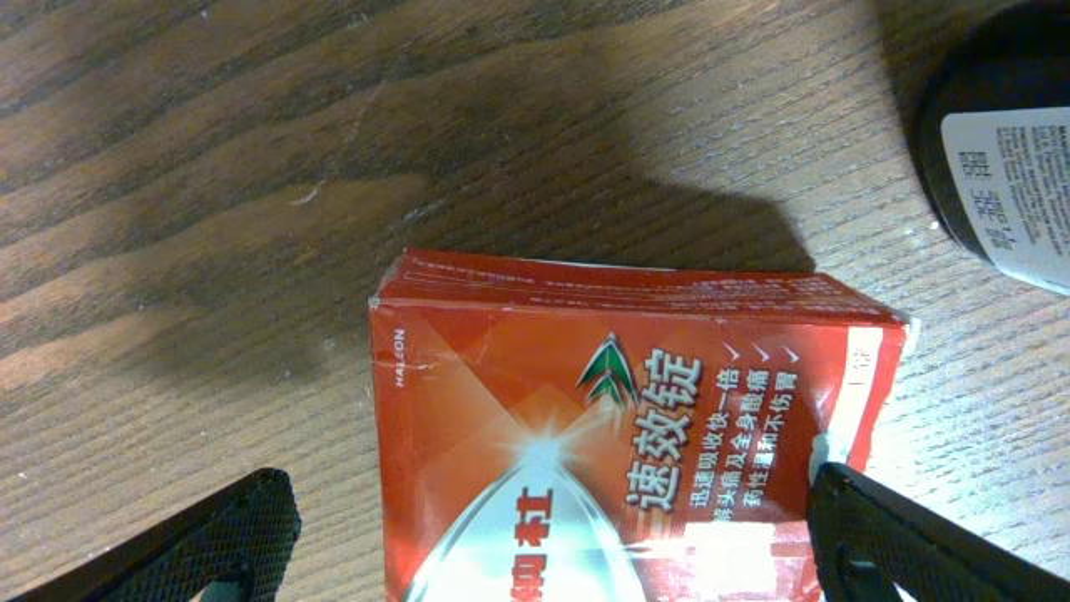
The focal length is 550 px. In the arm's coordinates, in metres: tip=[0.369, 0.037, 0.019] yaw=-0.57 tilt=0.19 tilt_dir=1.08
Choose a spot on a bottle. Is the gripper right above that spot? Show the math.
Bottle: at (990, 144)
Spot straight below the gripper: (533, 494)
Error right in the image ~ 0.073 m
Error up in the image ~ 0.060 m
Image right, in the arm's axes = (cos(yaw), sin(yaw)) = (cos(-0.57), sin(-0.57)) = (0.842, -0.540)
Image up, in the arm's axes = (-sin(yaw), cos(yaw)) = (0.540, 0.842)
Move = error right * image right + error up * image up = 0.073 * (0.842, -0.540) + 0.060 * (0.540, 0.842) = (0.094, 0.011) m
Target = tip + move = (0.369, 0.037) + (0.094, 0.011) = (0.463, 0.048) m
Distance to move = sqrt(0.094**2 + 0.011**2) = 0.095 m
Lined up (within 0.02 m)? 0.095 >= 0.02, so no
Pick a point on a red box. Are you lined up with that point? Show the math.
Red box: at (611, 400)
Spot straight below the gripper: (533, 494)
Error right in the image ~ 0.012 m
Error up in the image ~ 0.021 m
Image right, in the arm's axes = (cos(yaw), sin(yaw)) = (cos(-0.57), sin(-0.57)) = (0.842, -0.540)
Image up, in the arm's axes = (-sin(yaw), cos(yaw)) = (0.540, 0.842)
Move = error right * image right + error up * image up = 0.012 * (0.842, -0.540) + 0.021 * (0.540, 0.842) = (0.021, 0.011) m
Target = tip + move = (0.369, 0.037) + (0.021, 0.011) = (0.390, 0.048) m
Distance to move = sqrt(0.021**2 + 0.011**2) = 0.024 m
Lined up (within 0.02 m)? 0.024 >= 0.02, so no
